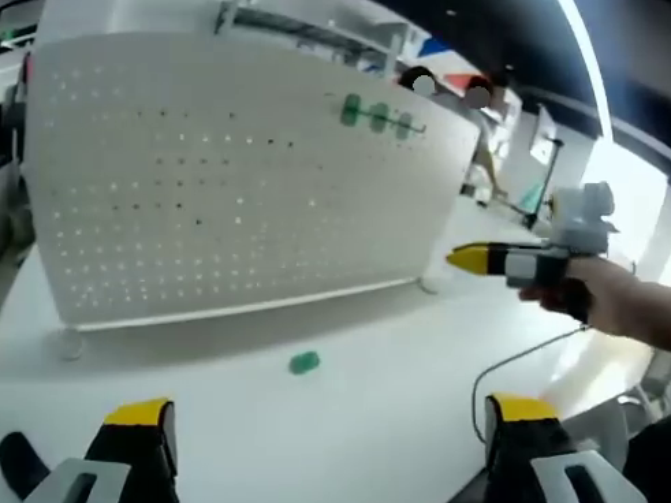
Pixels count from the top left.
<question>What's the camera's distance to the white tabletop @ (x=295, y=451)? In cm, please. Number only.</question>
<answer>25.5</answer>
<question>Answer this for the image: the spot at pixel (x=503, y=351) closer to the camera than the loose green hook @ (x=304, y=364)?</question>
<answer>nope</answer>
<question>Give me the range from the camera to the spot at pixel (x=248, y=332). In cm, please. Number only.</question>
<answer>39.4</answer>
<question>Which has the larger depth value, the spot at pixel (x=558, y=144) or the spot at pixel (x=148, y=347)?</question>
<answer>spot at pixel (x=558, y=144)</answer>
